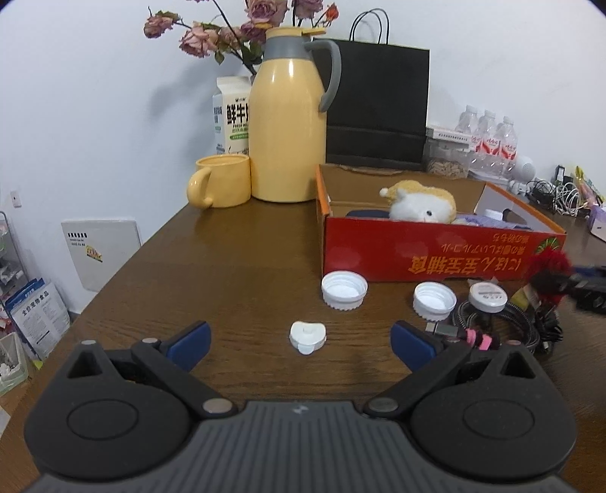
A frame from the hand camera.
**How far is the surface at 232,201 from the surface at 278,53? In centimeters, please.**
26.8 centimetres

**Guess how far the surface at 232,201 is from the lens. In centimeters, please.**
46.7 centimetres

**What's the range from the camera to the surface at 401,104? In centimeters, please.**
51.4 centimetres

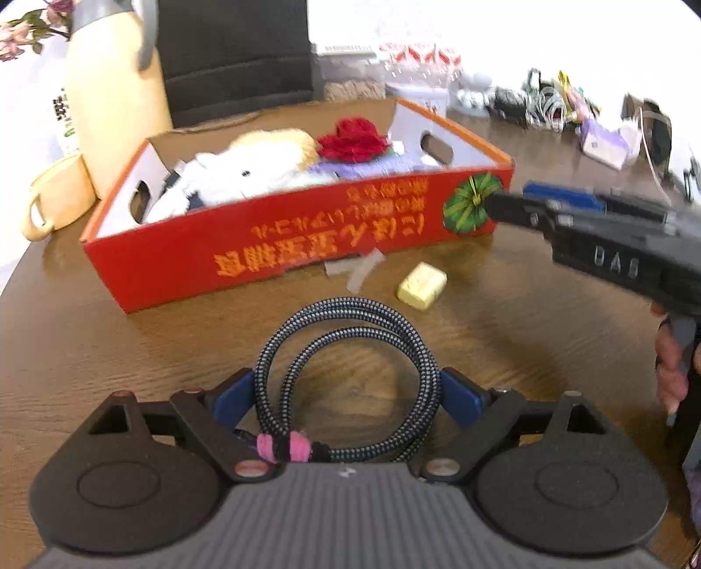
**How far is the surface at 97,340 from the surface at 291,252? In centimeters, please.**
16.8 centimetres

**Guess how far the surface at 402,285 is from the lens. In centimeters, please.**
21.5 centimetres

**What's the range from the camera to the surface at 291,252? In centimeters, please.**
22.3 centimetres

